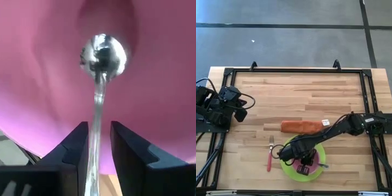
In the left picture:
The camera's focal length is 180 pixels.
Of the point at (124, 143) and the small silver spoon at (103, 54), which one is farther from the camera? The small silver spoon at (103, 54)
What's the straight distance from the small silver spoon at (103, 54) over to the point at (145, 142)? Approx. 6.8 cm
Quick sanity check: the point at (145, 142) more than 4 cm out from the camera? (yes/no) Yes
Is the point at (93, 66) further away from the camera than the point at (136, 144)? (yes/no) Yes
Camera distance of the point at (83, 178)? Approx. 7.5 cm
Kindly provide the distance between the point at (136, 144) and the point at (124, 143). Approx. 0.5 cm
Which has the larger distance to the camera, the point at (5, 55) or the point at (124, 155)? The point at (5, 55)
